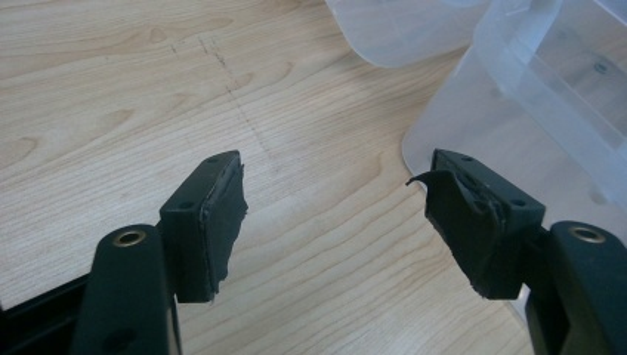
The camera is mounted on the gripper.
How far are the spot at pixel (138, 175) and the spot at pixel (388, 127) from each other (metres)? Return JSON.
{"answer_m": 0.166}
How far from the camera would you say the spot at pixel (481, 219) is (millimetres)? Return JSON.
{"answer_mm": 80}
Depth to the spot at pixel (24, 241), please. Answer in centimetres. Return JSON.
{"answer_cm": 15.4}
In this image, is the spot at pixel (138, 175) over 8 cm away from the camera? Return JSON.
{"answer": true}
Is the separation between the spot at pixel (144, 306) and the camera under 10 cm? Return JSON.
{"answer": true}
